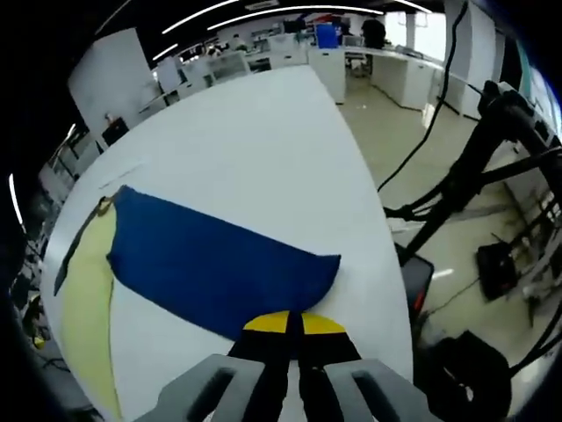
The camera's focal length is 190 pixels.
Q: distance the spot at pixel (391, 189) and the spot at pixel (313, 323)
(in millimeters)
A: The Euclidean distance from the spot at pixel (391, 189) to the spot at pixel (313, 323) measures 1322 mm.
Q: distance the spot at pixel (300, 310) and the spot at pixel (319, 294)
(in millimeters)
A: The Euclidean distance from the spot at pixel (300, 310) to the spot at pixel (319, 294) measures 18 mm.
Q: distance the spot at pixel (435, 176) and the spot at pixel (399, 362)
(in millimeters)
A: The Euclidean distance from the spot at pixel (435, 176) to the spot at pixel (399, 362) measures 1654 mm.
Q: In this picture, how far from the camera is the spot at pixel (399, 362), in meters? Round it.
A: The range from the camera to the spot at pixel (399, 362) is 0.09 m.
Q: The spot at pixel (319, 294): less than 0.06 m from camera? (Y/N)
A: N
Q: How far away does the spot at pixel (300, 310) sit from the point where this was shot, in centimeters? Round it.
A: The spot at pixel (300, 310) has a depth from the camera of 12 cm.
